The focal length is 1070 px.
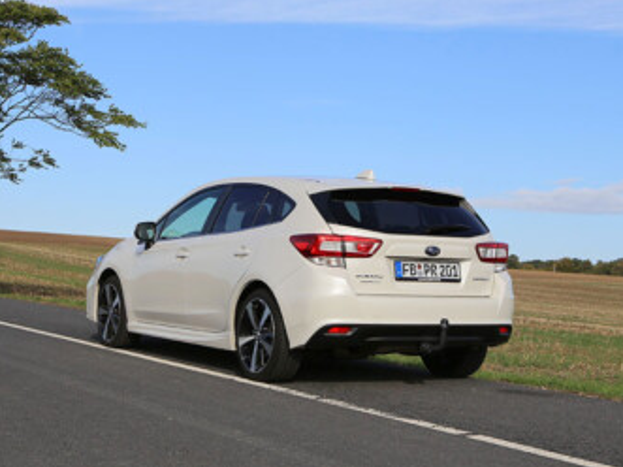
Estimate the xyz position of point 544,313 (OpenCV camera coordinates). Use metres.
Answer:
(8.12, 2.79, 37.31)

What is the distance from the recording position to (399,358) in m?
11.7

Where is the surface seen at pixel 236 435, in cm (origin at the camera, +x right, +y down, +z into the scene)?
(-44, 118, 622)

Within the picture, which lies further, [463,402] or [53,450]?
[463,402]

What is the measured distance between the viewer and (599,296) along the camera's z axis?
195ft

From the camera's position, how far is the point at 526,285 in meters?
66.5

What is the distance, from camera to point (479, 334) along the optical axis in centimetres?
873

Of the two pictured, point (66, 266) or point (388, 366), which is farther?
point (66, 266)

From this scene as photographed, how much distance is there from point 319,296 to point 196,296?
5.89 ft

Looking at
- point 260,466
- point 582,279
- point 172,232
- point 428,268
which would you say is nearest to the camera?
point 260,466

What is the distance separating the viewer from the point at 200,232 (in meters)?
9.96

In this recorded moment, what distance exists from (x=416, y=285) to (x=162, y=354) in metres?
3.20

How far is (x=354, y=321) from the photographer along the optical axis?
26.8ft

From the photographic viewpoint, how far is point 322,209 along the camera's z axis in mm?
8540

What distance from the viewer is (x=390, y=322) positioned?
828cm

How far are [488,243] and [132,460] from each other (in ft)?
14.1

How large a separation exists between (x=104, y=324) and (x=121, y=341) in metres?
0.43

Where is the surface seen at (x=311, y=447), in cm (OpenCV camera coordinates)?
(0, 119, 593)

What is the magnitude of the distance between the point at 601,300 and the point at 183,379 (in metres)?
50.2

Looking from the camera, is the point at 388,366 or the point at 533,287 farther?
the point at 533,287

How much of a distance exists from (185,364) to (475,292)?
2.79 metres

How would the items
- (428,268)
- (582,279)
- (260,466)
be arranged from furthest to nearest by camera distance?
(582,279)
(428,268)
(260,466)

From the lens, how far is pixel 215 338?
9243mm
